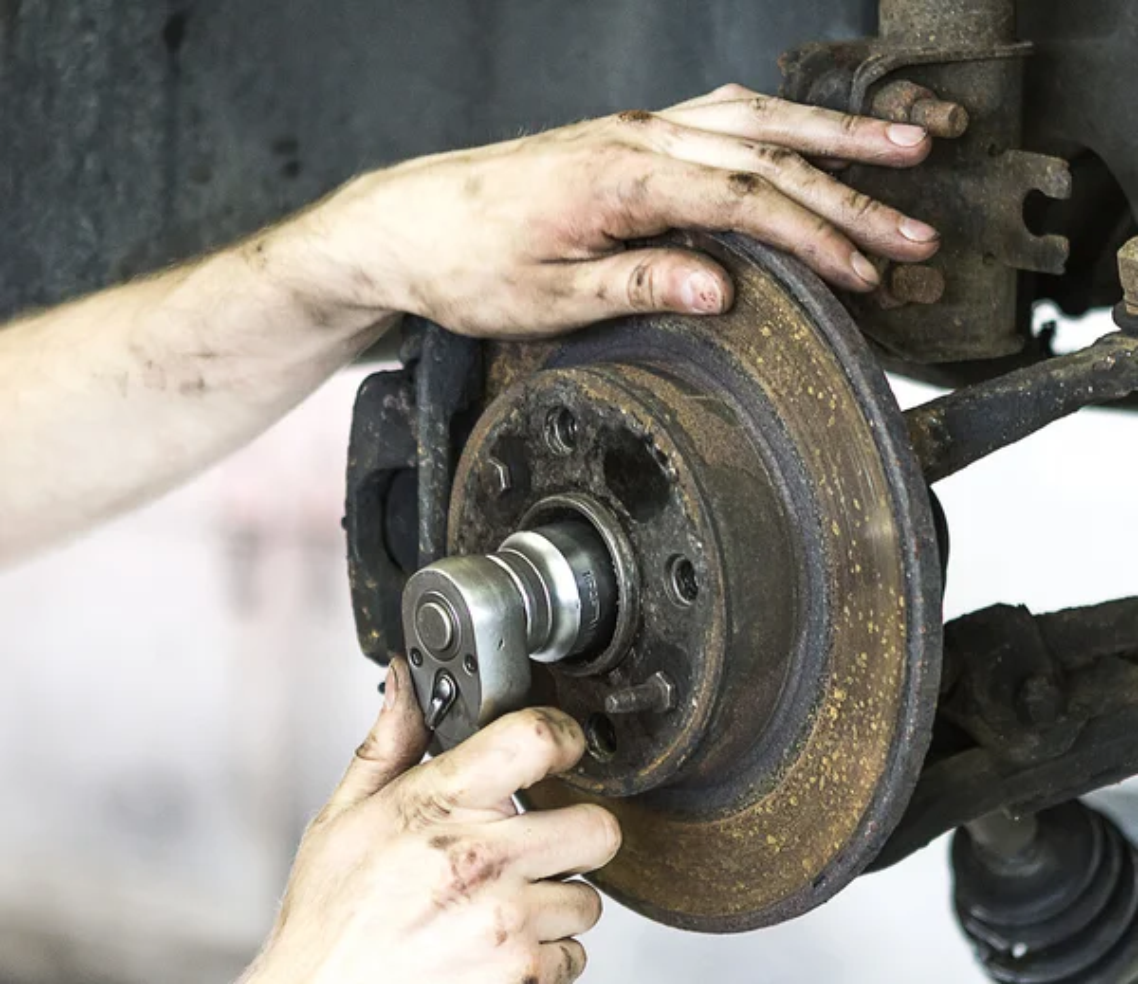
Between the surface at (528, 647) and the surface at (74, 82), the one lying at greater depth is the surface at (74, 82).
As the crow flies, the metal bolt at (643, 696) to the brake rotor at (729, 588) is 0.06 metres.
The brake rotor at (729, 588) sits 0.92 metres from the camera.
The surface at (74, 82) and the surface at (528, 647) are 0.57 metres apart.
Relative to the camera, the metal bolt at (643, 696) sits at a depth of 0.95 metres.
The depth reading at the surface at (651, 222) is 0.93 metres.
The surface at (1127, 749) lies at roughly 1.09 metres from the camera.
